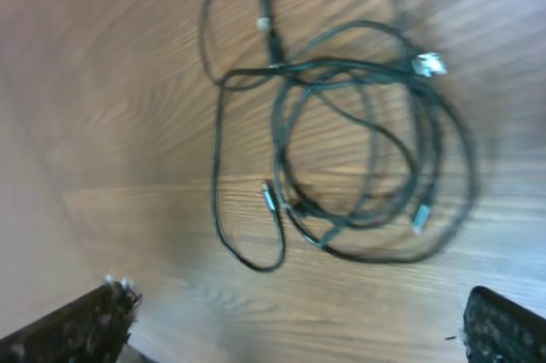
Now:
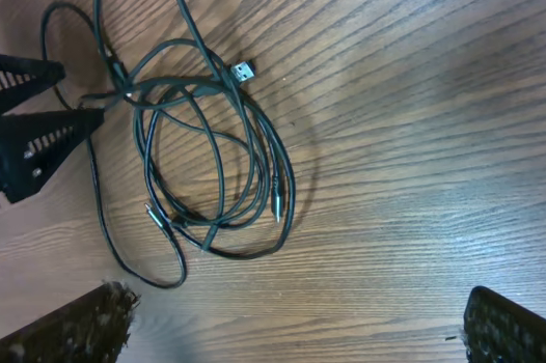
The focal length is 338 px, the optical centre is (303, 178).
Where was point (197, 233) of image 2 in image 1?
[309, 225]
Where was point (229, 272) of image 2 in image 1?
[333, 271]
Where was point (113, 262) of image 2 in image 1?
[211, 232]
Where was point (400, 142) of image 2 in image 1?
out of view
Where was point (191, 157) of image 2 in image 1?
[330, 145]
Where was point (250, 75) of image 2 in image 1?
[436, 68]
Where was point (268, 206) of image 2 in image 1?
[405, 214]
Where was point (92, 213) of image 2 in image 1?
[201, 181]
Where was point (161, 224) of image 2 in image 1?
[273, 207]
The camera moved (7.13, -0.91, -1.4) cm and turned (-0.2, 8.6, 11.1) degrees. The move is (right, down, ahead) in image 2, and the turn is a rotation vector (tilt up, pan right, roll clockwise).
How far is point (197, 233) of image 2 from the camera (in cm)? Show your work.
Same point in image 1: (309, 225)
Lens distortion: small
With the camera's turn undone = (309, 225) rotated by (0.2, -8.6, -11.1) degrees = (267, 227)
Shift in x = 267 - 197 = 70 px
Pixels from centre = 267 - 303 = -36 px
Depth = (focal length · move right - pixels from centre · move ahead) / shift = (338 · 7.13 - (-36) · (-1.4)) / 70 = (2409.94 - 50.4) / 70 = 2359.54 / 70 = 33.7 cm
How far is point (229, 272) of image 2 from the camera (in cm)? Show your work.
Same point in image 1: (333, 271)
Lens distortion: small
With the camera's turn undone = (333, 271) rotated by (0.2, -8.6, -11.1) degrees = (300, 267)
Shift in x = 300 - 229 = 71 px
Pixels from centre = 300 - 303 = -3 px
Depth = (focal length · move right - pixels from centre · move ahead) / shift = (338 · 7.13 - (-3) · (-1.4)) / 71 = (2409.94 - 4.2) / 71 = 2405.74 / 71 = 33.9 cm
